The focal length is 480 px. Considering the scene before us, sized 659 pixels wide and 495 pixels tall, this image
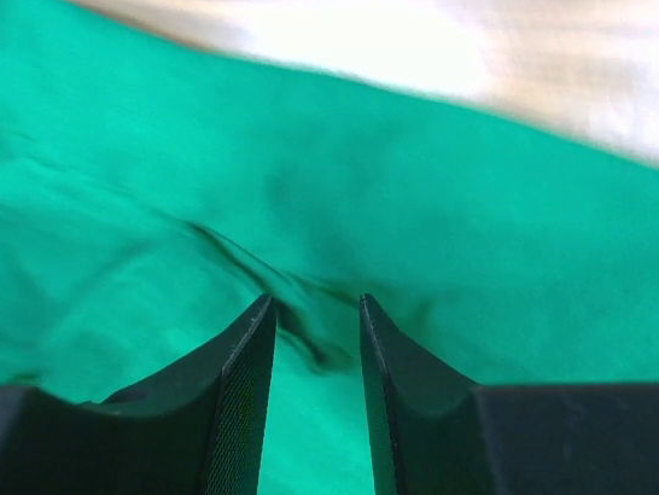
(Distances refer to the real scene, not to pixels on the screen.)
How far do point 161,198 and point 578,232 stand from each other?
0.483 feet

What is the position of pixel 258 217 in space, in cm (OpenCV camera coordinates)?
(-2.6, -1.1, 17.4)

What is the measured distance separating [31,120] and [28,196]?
0.032 meters

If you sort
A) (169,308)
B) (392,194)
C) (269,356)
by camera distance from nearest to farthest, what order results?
(269,356), (392,194), (169,308)

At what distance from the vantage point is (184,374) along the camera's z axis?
87 millimetres

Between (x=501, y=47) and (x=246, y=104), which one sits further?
(x=246, y=104)

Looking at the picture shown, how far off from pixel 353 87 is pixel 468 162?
0.149ft

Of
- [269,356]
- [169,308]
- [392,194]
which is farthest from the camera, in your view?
[169,308]

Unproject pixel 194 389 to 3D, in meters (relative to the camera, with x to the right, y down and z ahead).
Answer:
(-0.022, 0.023, 0.078)

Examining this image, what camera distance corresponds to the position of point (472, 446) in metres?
0.039

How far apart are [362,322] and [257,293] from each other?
65 mm

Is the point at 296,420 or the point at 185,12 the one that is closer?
the point at 185,12

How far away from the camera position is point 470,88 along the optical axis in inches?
5.80

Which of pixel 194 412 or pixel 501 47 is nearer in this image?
pixel 194 412

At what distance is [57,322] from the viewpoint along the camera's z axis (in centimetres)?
21.5

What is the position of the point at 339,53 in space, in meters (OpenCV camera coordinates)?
(0.003, -0.065, 0.158)

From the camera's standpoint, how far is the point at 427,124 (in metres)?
0.155

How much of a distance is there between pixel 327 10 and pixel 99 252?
0.134 meters

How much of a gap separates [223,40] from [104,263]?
105 mm

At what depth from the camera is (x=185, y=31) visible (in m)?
0.176

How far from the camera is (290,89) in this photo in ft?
0.530

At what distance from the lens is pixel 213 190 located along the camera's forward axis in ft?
0.572

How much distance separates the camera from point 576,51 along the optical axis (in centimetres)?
13.5
